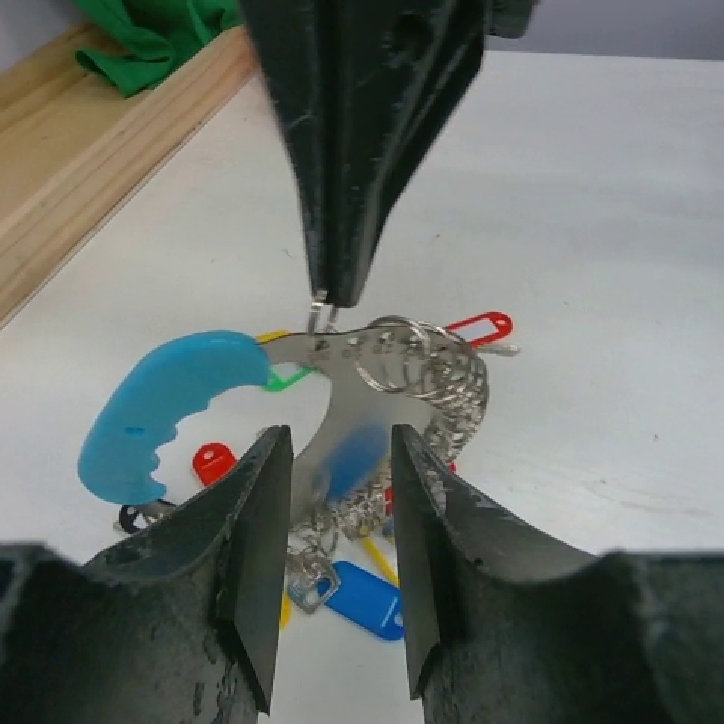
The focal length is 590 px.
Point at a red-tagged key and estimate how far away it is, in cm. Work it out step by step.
Pixel: (213, 460)
Edges: (196, 472), (230, 449)
Size in the image = sqrt((230 - 196)^2 + (472 - 449)^2) = 41 px
Real size ≈ 2.2 cm
Distance from the camera = focal length * real size / size in the image = 590 * 2.2 / 41 = 31.7 cm
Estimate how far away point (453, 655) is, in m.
0.07
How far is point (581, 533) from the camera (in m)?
0.27
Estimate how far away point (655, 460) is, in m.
0.29
